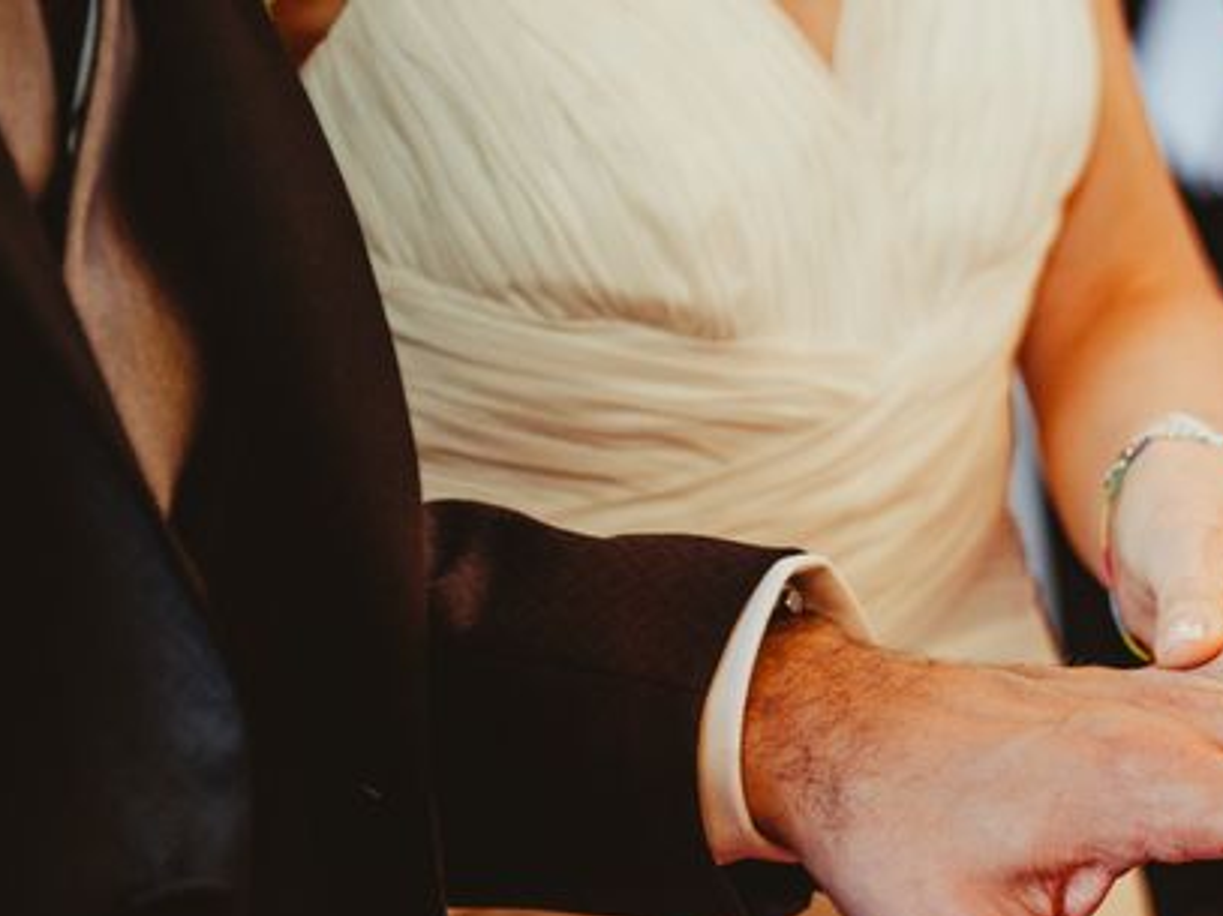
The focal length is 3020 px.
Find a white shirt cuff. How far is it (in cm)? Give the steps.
Location: (734, 704)
Edge pixels: (710, 851), (803, 557)
Size in the image = √((803 − 710)² + (851 − 557)²) = 308 px
True size ≈ 6.8 cm
Distance from the camera = focal length × true size ÷ size in the image = 3020 × 6.8 ÷ 308 = 66.7 cm
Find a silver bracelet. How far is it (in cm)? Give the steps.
Location: (1122, 476)
Edge pixels: (1110, 617), (1194, 415)
Size in the image = √((1194 − 1110)² + (617 − 415)²) = 219 px
True size ≈ 5.4 cm
Distance from the camera = focal length × true size ÷ size in the image = 3020 × 5.4 ÷ 219 = 74.5 cm
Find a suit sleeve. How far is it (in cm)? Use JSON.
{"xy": [587, 719], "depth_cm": 67.0}
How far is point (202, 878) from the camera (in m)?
0.595
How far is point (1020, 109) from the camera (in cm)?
79.9
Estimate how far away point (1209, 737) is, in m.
0.618
